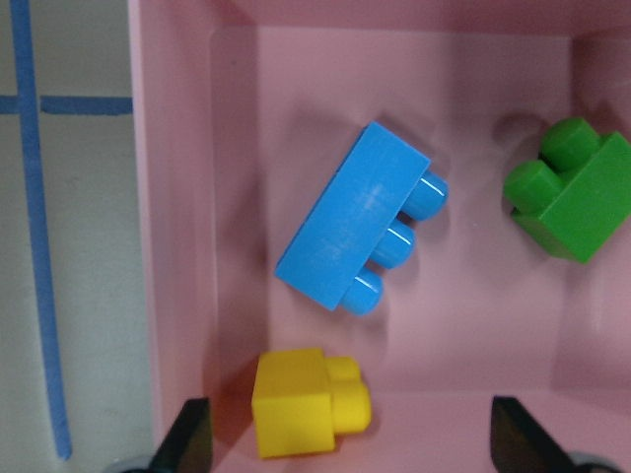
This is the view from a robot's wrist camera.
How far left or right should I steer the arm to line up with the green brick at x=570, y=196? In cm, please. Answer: 12.8 cm to the right
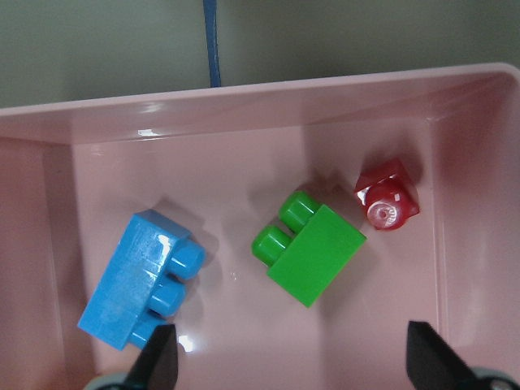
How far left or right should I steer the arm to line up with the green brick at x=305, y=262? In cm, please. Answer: 1.7 cm to the right
